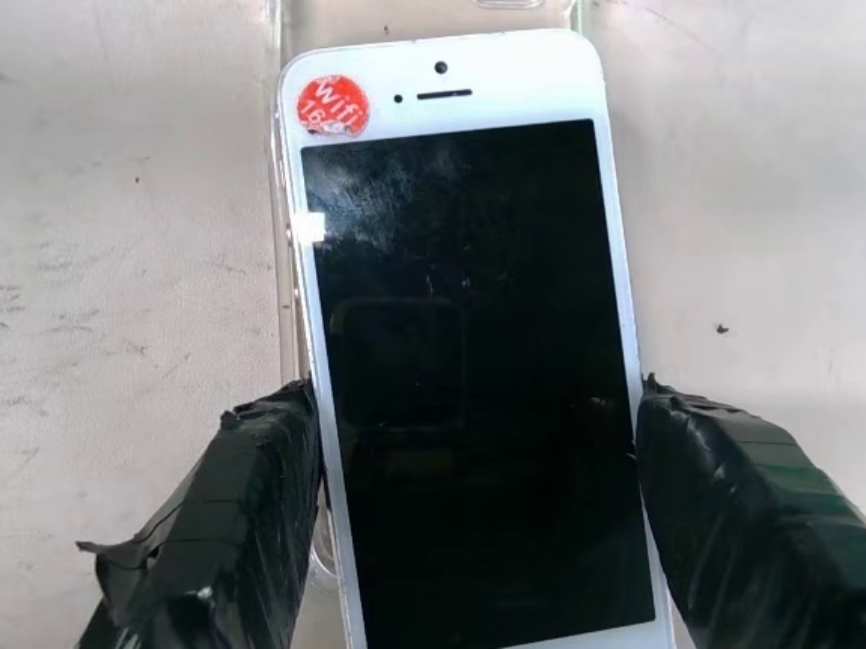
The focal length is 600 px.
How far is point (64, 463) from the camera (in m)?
0.103
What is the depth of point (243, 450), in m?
0.073
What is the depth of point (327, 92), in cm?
9.6
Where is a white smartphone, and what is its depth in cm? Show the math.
Pixel: (469, 378)
Opposite edges: (318, 404), (639, 362)
Apparent size = sqrt((639 - 318)^2 + (404 - 362)^2) = 324 px
True size: about 5.3 cm
Distance = focal length * true size / apparent size = 600 * 5.3 / 324 = 9.8 cm
